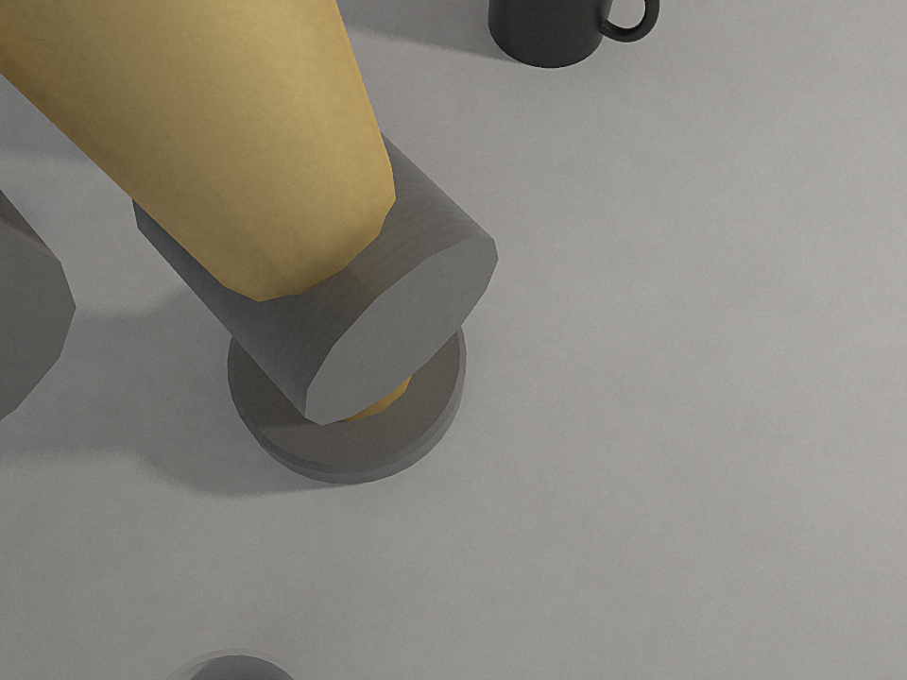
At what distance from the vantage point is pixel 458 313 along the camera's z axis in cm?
37.4

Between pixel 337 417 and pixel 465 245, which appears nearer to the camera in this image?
pixel 465 245

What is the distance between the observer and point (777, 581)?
1.545ft

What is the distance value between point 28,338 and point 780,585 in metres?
0.413

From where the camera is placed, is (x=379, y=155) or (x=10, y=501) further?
(x=10, y=501)

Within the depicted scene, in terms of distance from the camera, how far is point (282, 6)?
0.182 meters

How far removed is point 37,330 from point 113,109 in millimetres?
103

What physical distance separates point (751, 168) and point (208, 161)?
1.541 ft

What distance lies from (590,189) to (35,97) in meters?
0.430

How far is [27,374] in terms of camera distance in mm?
268

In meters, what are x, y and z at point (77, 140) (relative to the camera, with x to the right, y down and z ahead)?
(-0.097, -0.051, 0.209)

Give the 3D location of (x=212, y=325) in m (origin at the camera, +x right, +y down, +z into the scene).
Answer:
(-0.155, -0.009, 0.523)

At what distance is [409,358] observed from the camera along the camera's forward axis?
37.0 centimetres

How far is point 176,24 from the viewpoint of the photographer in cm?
16.3

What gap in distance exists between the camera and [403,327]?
1.096 ft

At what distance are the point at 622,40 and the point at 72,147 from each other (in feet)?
1.311

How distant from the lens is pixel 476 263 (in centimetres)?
34.1

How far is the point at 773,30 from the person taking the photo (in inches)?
24.77

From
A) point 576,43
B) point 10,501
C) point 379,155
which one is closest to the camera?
point 379,155

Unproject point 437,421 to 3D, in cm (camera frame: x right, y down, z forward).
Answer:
(-0.9, 4.7, 46.7)

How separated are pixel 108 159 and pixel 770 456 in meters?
0.422

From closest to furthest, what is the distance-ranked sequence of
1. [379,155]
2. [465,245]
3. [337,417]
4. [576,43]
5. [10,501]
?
[379,155]
[465,245]
[337,417]
[10,501]
[576,43]
